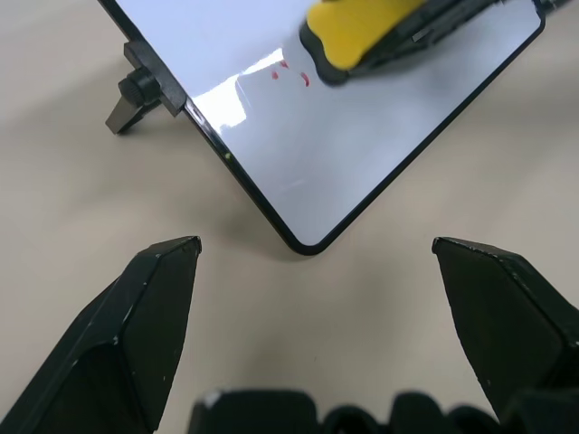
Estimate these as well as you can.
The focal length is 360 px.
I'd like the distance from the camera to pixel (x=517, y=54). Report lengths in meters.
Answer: 0.239 meters
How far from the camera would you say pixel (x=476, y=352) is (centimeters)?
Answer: 8.1 centimeters
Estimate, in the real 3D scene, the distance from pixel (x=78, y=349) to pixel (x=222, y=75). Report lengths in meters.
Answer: 0.120 meters
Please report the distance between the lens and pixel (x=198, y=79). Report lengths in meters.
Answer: 0.142 meters
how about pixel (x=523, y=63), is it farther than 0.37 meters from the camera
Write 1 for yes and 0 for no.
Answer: 0
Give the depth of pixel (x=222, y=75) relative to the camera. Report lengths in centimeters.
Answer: 14.6 centimeters
